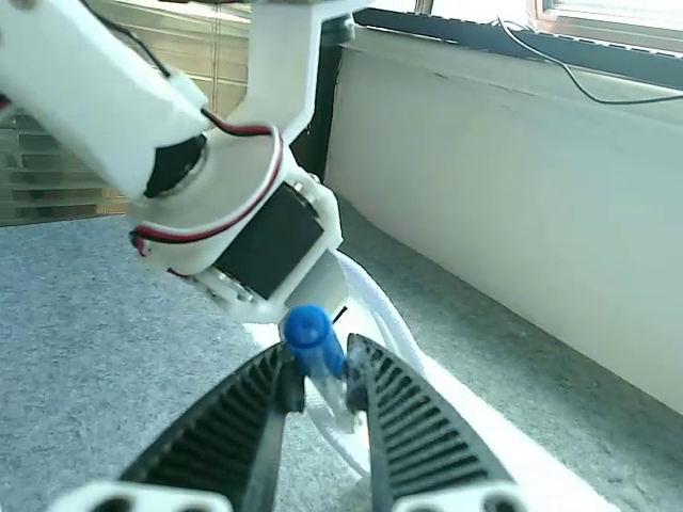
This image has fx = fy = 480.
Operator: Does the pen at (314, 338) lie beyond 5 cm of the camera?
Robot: Yep.
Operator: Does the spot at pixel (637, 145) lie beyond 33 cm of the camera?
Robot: Yep.
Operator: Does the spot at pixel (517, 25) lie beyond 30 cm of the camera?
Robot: Yep.
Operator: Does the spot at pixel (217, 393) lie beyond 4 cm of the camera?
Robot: Yep.
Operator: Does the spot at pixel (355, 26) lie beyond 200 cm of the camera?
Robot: Nope.
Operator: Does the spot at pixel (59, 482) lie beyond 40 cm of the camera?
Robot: Nope.
